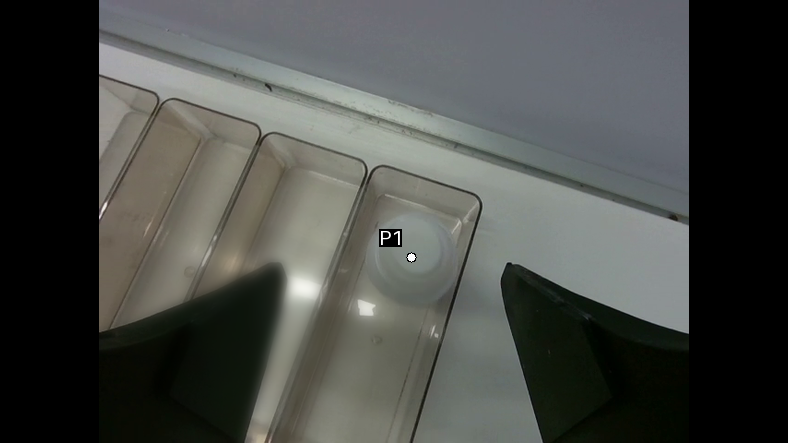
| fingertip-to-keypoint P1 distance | 1.7 cm |
